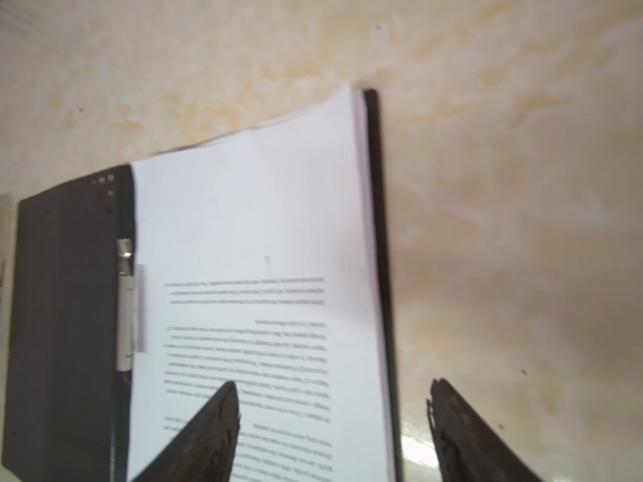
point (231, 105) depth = 22.0 cm
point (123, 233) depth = 26.0 cm
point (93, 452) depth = 25.7 cm
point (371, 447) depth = 14.6 cm
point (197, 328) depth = 21.0 cm
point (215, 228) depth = 20.9 cm
